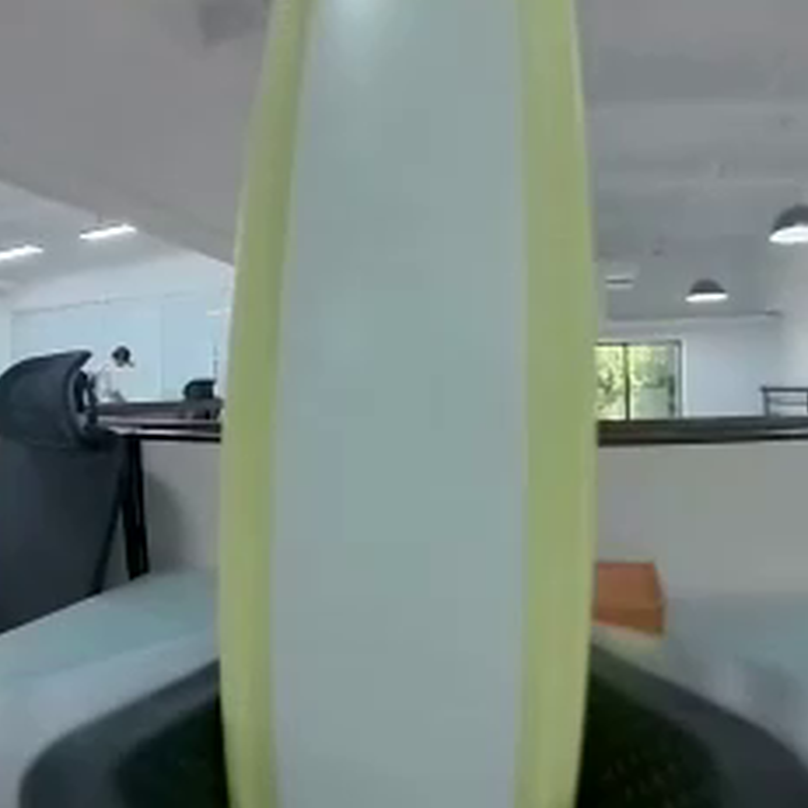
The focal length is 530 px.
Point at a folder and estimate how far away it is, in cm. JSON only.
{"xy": [397, 355], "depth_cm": 5.9}
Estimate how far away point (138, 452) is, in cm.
89.4
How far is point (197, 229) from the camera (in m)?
3.856
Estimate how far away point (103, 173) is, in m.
2.919
